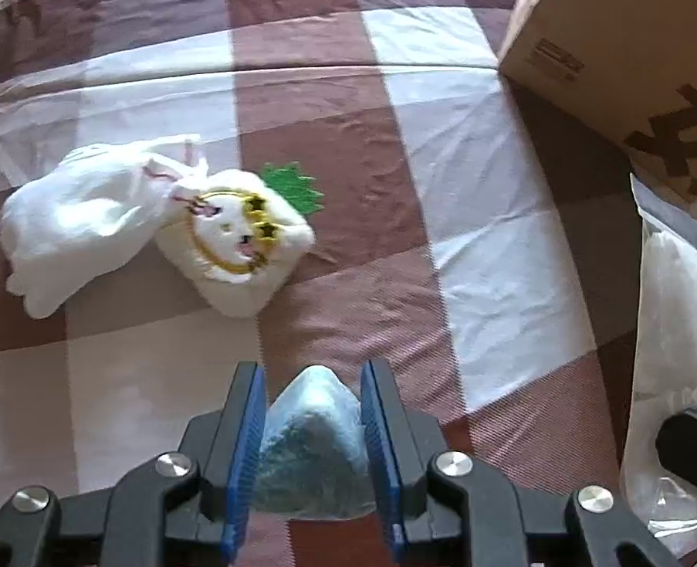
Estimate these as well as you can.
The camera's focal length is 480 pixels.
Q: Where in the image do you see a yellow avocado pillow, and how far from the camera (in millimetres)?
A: I'd need a view that shows the yellow avocado pillow, and this one doesn't.
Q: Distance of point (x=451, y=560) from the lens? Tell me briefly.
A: The camera is separated from point (x=451, y=560) by 70 mm.
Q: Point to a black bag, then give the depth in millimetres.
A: I don't see the black bag anywhere in the frame.
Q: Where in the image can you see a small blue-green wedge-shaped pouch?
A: (x=315, y=453)
